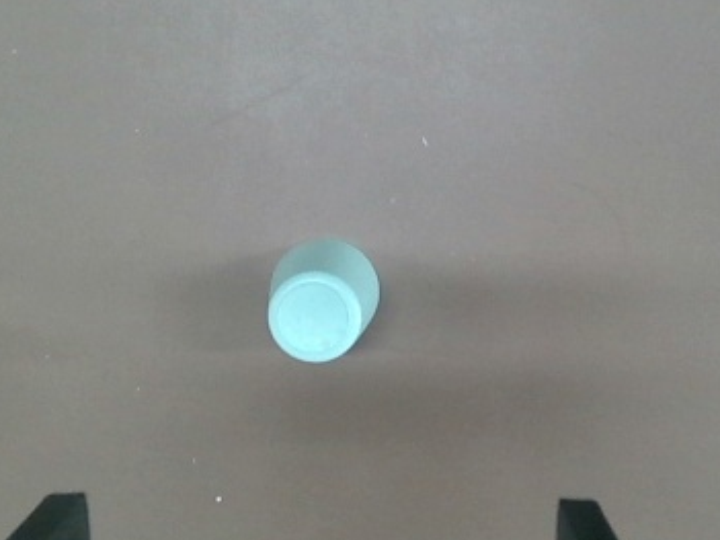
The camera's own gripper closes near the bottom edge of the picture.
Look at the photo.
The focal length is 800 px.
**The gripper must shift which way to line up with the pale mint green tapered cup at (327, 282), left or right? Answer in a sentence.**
Relative to my fingers, the pale mint green tapered cup at (327, 282) is on my left.

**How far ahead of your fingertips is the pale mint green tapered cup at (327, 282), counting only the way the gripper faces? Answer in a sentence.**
Projected onto the approach axis, the distance from the fingertips to the pale mint green tapered cup at (327, 282) comes to 31.0 cm.

